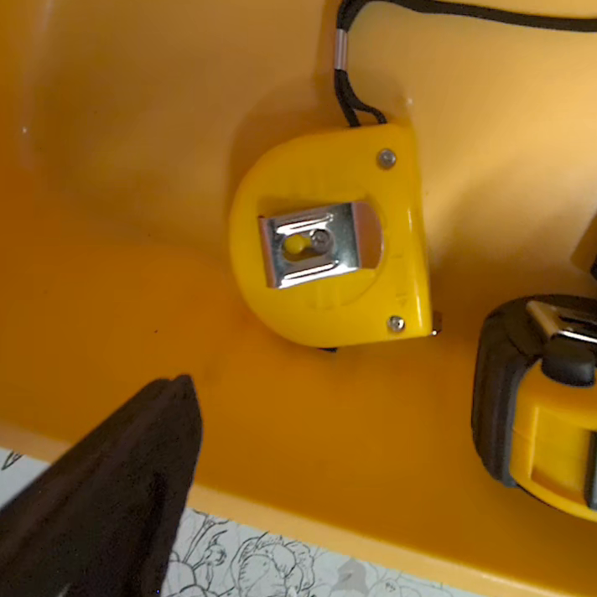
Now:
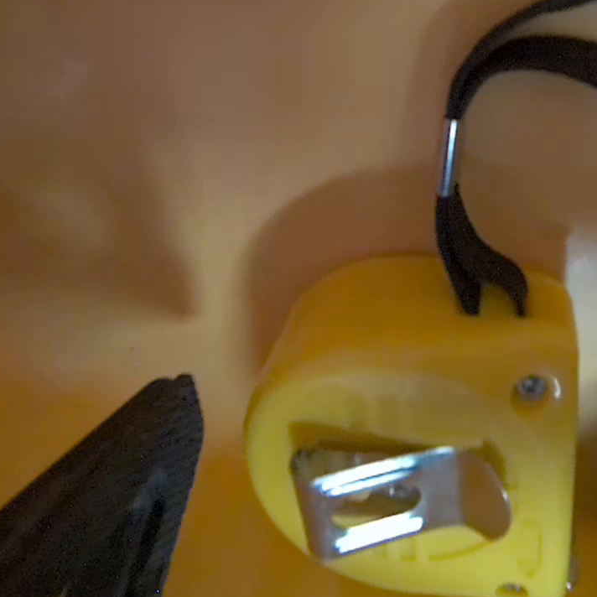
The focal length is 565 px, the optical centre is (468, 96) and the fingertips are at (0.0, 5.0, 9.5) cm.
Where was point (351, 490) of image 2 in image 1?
[292, 233]
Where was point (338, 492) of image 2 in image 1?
[284, 231]
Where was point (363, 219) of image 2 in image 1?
[298, 110]
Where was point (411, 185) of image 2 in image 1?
[323, 85]
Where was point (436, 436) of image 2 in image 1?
[338, 194]
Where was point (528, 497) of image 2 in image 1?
[395, 235]
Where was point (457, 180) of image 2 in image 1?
[347, 75]
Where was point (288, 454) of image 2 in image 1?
[255, 219]
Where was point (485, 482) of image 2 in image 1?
[368, 222]
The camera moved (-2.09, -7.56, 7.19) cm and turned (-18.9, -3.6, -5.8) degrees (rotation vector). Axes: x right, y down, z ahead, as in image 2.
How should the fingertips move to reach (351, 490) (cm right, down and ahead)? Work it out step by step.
Same point in image 1: (292, 233)
Lens distortion: small
Corrected for the turn = (292, 233) rotated by (18.9, 3.6, 5.8) degrees = (330, 27)
Disparity in y = 27 - 490 = -463 px
Pixels from centre = 27 - 96 = -69 px
Depth = (focal length * move down - pixels from centre * move ahead) / disparity = (565 * (-7.56) - (-69) * 7.19) / (-463) = (-4271.4 - (-496.11)) / (-463) = -3775.29 / (-463) = 8.2 cm
Right of the camera ~ -1.7 cm
Down from the camera ~ 5.3 cm
From the fingertips = (right, down, depth) - fingertips = (-1.7, 5.3, 8.2) - (0.0, 5.0, 9.5) = (-1.7, 0.3, -1.3) cm
Between the fingers? yes
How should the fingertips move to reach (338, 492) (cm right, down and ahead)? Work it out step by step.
Same point in image 1: (284, 231)
Lens distortion: small
Corrected for the turn = (284, 231) rotated by (18.9, 3.6, 5.8) degrees = (323, 25)
Disparity in y = 25 - 492 = -467 px
Pixels from centre = 25 - 96 = -71 px
Depth = (focal length * move down - pixels from centre * move ahead) / disparity = (565 * (-7.56) - (-71) * 7.19) / (-467) = (-4271.4 - (-510.49)) / (-467) = -3760.91 / (-467) = 8.1 cm
Right of the camera ~ -1.8 cm
Down from the camera ~ 5.3 cm
From the fingertips = (right, down, depth) - fingertips = (-1.8, 5.3, 8.1) - (0.0, 5.0, 9.5) = (-1.8, 0.3, -1.4) cm
Between the fingers? yes
